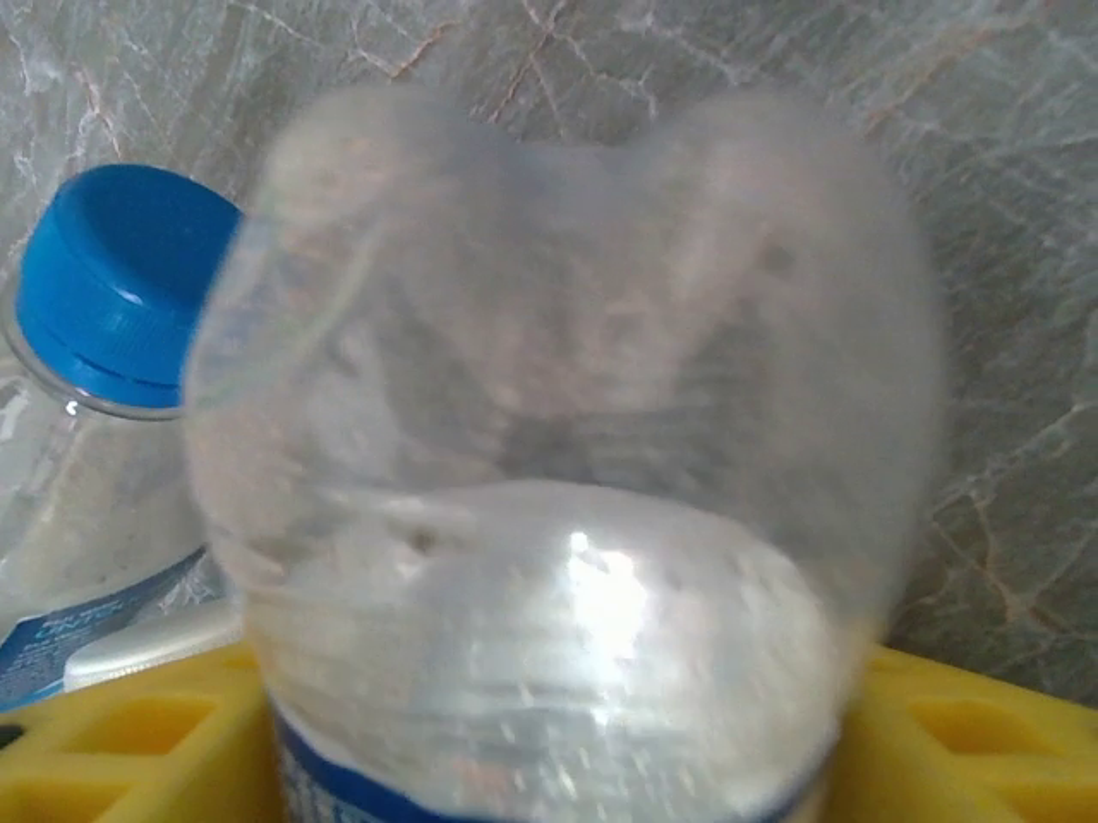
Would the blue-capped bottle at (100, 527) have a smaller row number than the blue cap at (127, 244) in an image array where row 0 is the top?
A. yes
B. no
B. no
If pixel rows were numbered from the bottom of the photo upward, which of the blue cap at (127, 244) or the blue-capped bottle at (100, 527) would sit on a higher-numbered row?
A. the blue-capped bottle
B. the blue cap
B. the blue cap
